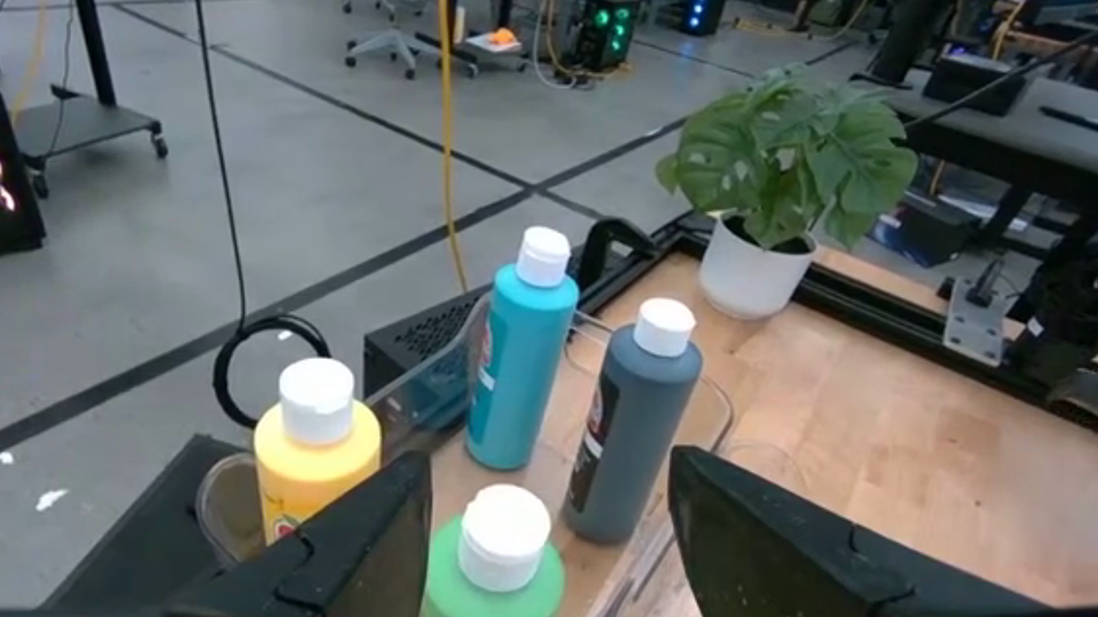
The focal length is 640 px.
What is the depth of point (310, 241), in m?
2.320
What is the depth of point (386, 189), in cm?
274.0
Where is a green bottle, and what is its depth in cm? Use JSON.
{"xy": [496, 567], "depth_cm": 19.3}
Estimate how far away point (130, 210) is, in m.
2.318
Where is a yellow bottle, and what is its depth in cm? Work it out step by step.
Pixel: (318, 431)
Opposite edges: (255, 454), (381, 439)
Size in pixels = √((381 - 255)² + (454 - 439)²) = 127 px
Actual size ≈ 4.8 cm
Distance = focal length × actual size / size in pixels = 640 × 4.8 / 127 = 24.2 cm
